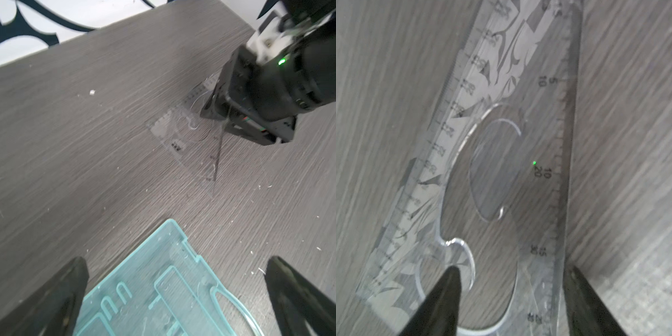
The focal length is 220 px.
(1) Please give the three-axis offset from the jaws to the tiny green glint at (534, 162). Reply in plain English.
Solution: The displacement from the fingertips to the tiny green glint at (534, 162) in the end-effector frame is 5 millimetres right, 40 millimetres up and 20 millimetres forward.
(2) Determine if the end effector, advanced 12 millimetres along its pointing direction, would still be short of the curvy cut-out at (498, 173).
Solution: yes
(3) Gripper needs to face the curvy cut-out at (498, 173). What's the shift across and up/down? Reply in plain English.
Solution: To center the curvy cut-out at (498, 173) on the tool axis, the gripper moves 11 millimetres left and 33 millimetres up.
